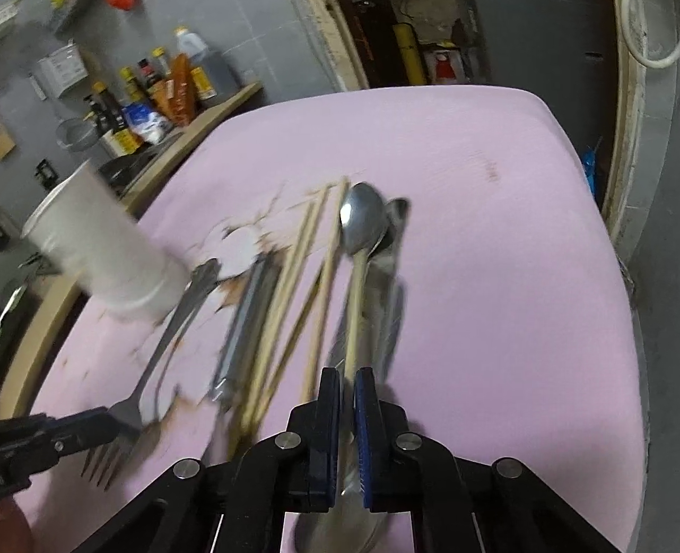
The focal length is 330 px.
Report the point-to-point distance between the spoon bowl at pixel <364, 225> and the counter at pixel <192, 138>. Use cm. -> 56.3
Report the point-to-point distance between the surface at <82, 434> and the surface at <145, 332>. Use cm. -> 11.1
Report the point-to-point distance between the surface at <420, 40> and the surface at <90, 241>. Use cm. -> 188.7
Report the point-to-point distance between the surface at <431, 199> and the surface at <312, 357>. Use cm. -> 12.5
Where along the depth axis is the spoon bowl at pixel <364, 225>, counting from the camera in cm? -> 18.8
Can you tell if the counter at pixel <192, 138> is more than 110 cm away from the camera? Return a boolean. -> False
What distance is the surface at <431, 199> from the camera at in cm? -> 20.4
